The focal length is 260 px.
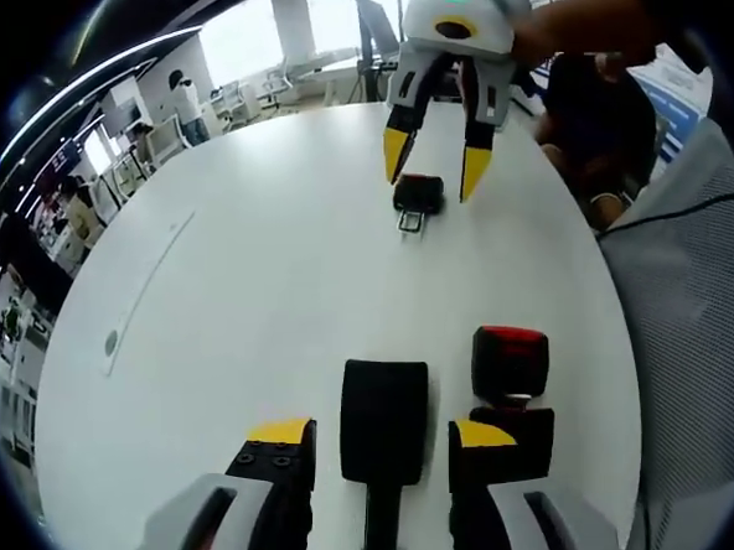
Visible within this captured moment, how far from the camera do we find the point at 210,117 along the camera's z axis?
236.6cm

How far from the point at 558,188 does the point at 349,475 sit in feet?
1.27

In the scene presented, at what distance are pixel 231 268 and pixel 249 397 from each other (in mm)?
140

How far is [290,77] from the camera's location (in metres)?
2.65

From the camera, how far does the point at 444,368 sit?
165 mm

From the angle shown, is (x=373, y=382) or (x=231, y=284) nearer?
(x=373, y=382)

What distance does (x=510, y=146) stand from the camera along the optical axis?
1.146 feet

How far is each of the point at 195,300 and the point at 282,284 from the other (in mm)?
105

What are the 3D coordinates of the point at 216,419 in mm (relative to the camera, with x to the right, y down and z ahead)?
(-119, 109, 157)

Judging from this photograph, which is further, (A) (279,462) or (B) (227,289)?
(B) (227,289)

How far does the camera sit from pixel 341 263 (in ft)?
0.76

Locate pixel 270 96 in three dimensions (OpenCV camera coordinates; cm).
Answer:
(-133.5, -248.5, 283.4)

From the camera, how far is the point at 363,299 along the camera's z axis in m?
0.21

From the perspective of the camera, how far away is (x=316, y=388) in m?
0.17

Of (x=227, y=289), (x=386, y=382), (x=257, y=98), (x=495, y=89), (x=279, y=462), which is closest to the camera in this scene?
(x=279, y=462)

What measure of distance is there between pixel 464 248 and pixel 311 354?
0.16m

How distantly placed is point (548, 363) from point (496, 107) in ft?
0.64

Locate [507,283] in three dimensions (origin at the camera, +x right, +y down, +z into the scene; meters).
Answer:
(0.118, 0.005, 0.199)

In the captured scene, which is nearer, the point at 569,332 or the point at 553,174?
the point at 569,332

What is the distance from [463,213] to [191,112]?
3.38 meters

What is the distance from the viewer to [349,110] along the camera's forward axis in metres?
0.53

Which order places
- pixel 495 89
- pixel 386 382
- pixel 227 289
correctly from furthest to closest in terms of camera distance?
1. pixel 227 289
2. pixel 495 89
3. pixel 386 382

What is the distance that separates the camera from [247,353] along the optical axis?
18.9 cm
